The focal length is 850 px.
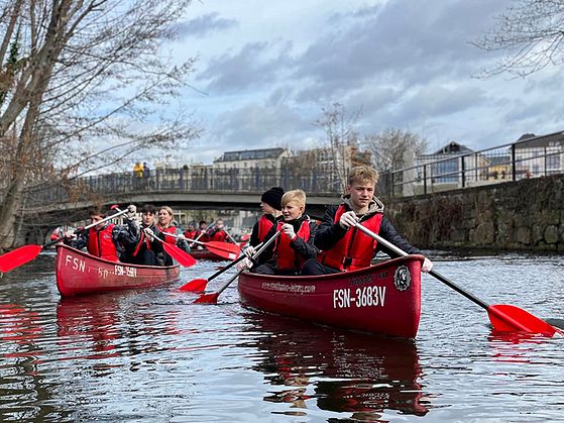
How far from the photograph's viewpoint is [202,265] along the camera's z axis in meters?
23.9

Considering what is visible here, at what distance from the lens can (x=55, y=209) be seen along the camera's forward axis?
2795 centimetres

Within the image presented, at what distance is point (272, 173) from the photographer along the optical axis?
44.6m

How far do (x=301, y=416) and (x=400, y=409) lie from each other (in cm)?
57

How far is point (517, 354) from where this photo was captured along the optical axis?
6556 millimetres

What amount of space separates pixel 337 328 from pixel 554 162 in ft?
53.4

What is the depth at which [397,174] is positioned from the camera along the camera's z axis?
35681 millimetres

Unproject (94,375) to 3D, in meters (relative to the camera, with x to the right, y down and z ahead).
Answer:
(-1.31, 1.14, 5.94)

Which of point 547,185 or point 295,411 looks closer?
point 295,411

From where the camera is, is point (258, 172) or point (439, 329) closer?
point (439, 329)

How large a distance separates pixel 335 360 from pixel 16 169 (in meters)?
13.6

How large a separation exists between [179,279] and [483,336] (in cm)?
966

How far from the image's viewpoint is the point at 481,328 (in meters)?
8.05

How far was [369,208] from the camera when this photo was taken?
26.3 ft

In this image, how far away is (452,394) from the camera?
515cm

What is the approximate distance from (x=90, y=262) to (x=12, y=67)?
9.13 meters

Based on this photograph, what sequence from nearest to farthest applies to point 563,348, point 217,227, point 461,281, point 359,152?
point 563,348, point 461,281, point 217,227, point 359,152

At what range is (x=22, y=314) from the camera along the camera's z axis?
1018 cm

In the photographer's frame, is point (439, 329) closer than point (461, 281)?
Yes

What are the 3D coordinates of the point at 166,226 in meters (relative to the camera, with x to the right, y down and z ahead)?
(-2.30, 0.30, 17.04)

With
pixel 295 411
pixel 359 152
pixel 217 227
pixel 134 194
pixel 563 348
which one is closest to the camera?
pixel 295 411

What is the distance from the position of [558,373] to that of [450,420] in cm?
160

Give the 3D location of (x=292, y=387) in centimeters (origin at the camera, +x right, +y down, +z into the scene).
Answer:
(6, 112, 545)
